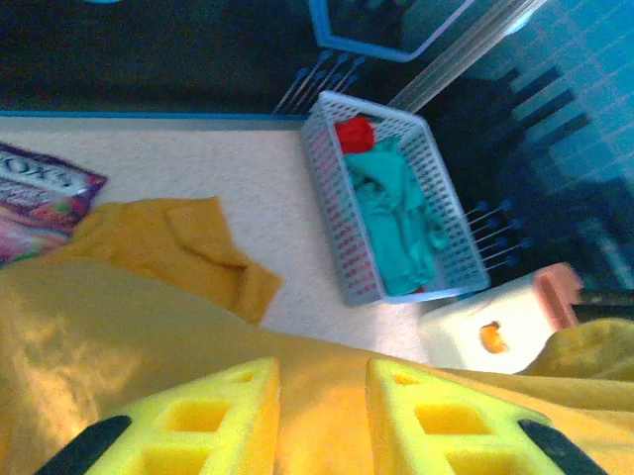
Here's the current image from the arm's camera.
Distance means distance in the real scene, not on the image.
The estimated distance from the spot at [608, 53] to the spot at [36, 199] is 73.2 centimeters.
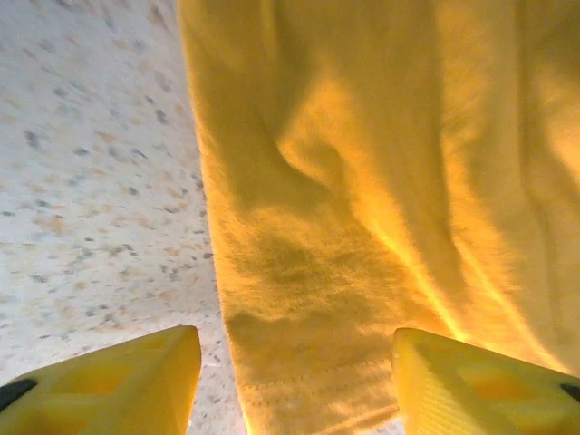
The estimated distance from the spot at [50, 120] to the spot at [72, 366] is 6.4 centimeters.
